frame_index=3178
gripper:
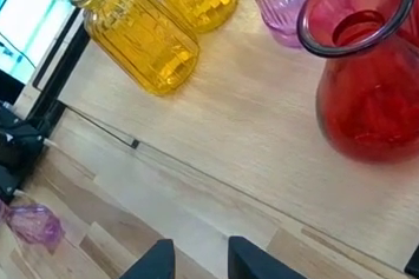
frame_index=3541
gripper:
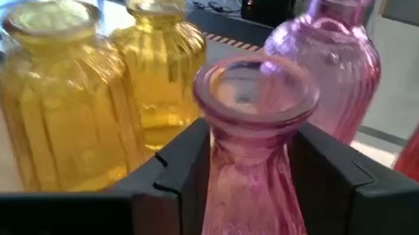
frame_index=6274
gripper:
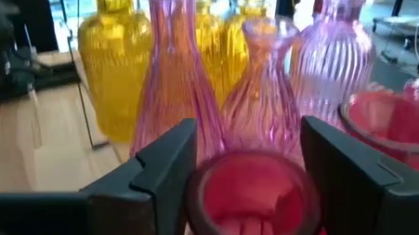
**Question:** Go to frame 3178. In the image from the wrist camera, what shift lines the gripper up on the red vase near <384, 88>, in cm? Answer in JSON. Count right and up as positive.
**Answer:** {"right_cm": 8.6, "up_cm": 3.8}

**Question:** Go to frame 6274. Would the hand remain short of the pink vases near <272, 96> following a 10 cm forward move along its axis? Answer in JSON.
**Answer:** {"estimate": false}

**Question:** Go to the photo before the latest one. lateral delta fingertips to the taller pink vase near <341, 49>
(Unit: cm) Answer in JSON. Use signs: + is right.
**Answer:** {"right_cm": 4.4}

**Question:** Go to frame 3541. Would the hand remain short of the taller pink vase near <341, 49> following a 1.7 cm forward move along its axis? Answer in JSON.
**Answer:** {"estimate": true}

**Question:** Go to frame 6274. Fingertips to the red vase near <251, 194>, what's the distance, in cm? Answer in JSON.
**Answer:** {"estimate_cm": 2.5}

